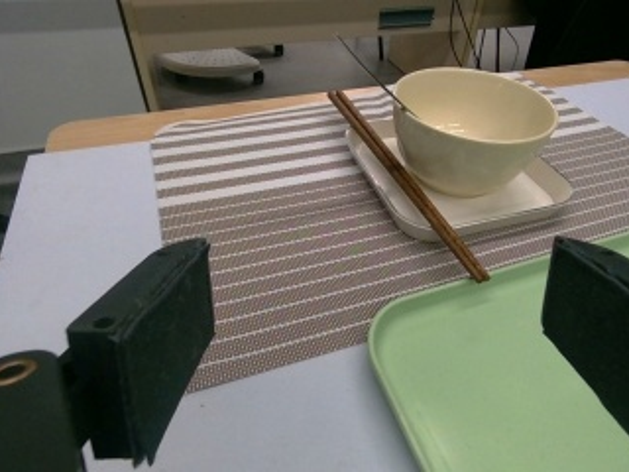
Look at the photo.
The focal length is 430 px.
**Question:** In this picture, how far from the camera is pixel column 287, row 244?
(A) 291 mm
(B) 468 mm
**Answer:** A

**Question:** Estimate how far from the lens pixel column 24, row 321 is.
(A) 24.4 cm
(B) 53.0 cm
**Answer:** A

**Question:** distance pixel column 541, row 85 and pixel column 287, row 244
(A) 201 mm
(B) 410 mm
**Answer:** B

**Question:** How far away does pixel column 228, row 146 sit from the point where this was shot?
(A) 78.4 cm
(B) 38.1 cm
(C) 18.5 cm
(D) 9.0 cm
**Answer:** B

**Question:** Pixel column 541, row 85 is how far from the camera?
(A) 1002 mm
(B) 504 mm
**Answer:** B

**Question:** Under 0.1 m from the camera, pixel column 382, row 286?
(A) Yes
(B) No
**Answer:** B

